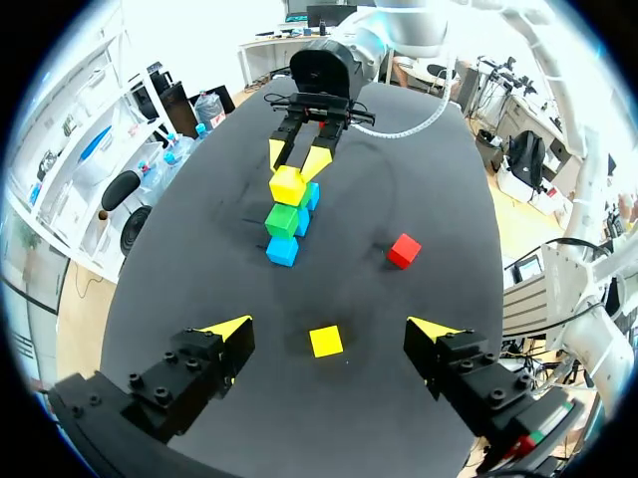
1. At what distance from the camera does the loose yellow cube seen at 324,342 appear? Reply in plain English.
The distance between the camera and the loose yellow cube seen at 324,342 comes out to 208 mm.
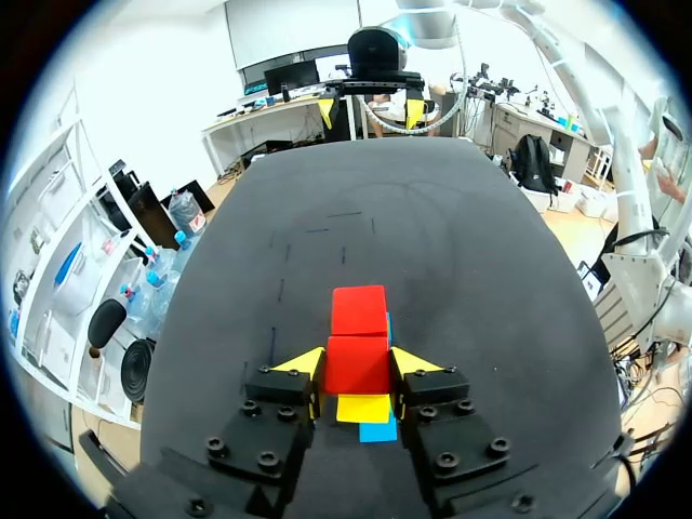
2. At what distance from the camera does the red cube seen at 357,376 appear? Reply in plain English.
The distance between the camera and the red cube seen at 357,376 comes out to 99 mm.
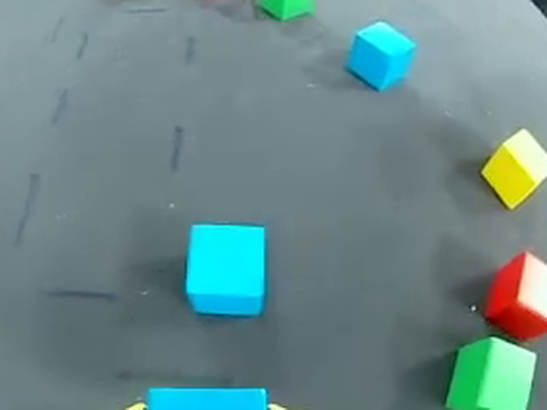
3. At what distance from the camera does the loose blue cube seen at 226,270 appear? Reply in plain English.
The distance between the camera and the loose blue cube seen at 226,270 comes out to 156 mm.
